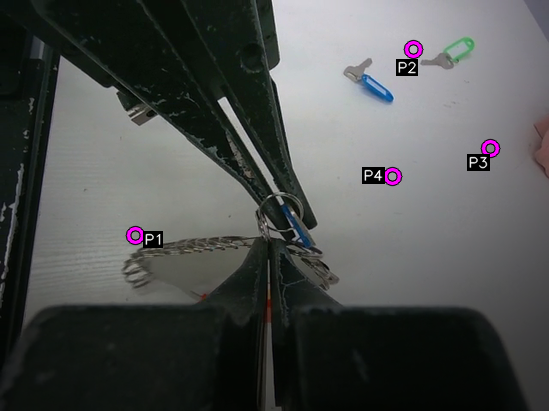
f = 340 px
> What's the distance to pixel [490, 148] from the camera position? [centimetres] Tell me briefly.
Close to 40.8 cm.
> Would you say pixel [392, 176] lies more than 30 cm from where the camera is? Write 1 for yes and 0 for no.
1
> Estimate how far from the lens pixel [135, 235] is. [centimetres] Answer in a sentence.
The camera is 27.4 cm from pixel [135, 235].
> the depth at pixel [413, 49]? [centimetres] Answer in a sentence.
I'd estimate 45.1 cm.
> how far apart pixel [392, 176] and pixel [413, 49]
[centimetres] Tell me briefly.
Best guess: 21.6 cm.
